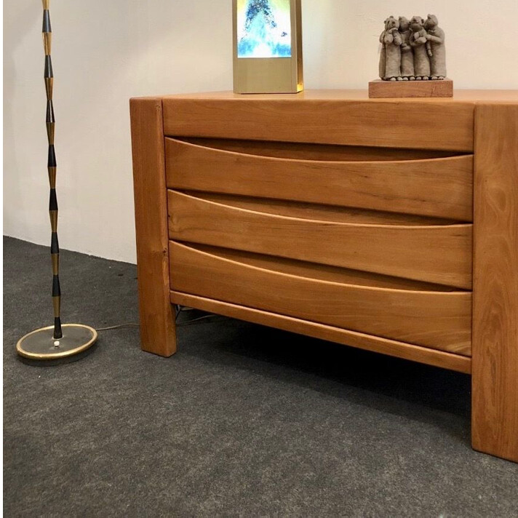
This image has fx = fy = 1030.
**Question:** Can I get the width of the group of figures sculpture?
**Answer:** 0.2 m

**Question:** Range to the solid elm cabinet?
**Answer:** 2.8 m

